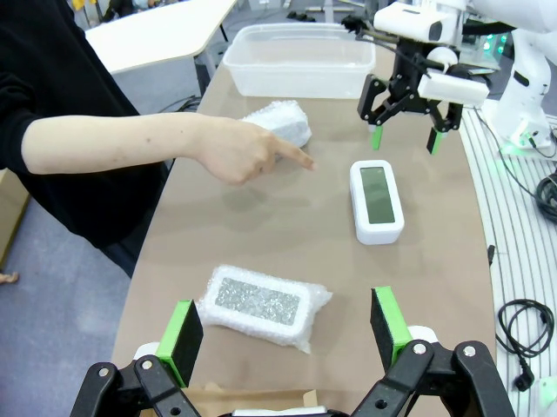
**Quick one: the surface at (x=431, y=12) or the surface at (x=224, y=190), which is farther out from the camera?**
The surface at (x=224, y=190)

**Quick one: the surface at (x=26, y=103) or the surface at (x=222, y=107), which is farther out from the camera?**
The surface at (x=222, y=107)

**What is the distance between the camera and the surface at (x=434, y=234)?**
48.3 centimetres

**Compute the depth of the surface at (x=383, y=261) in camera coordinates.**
47.1 centimetres

